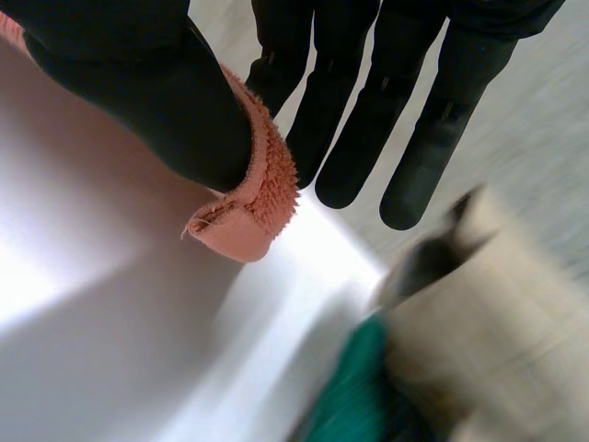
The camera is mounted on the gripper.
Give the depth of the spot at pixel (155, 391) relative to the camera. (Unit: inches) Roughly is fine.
about 8 inches
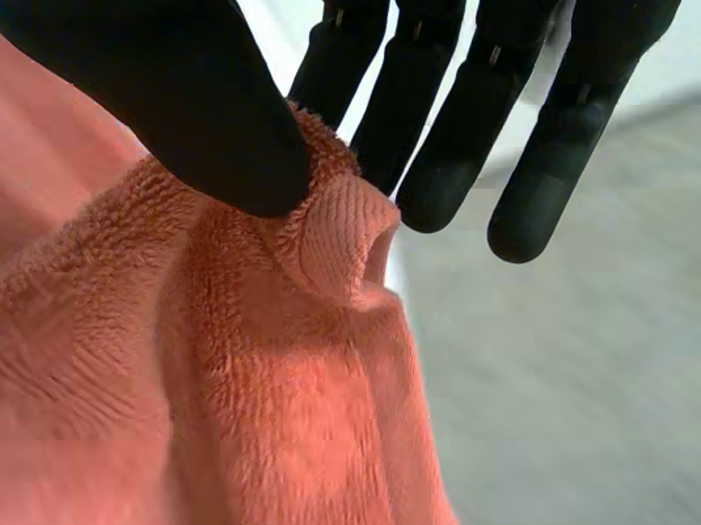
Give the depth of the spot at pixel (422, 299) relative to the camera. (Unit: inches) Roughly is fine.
about 30 inches
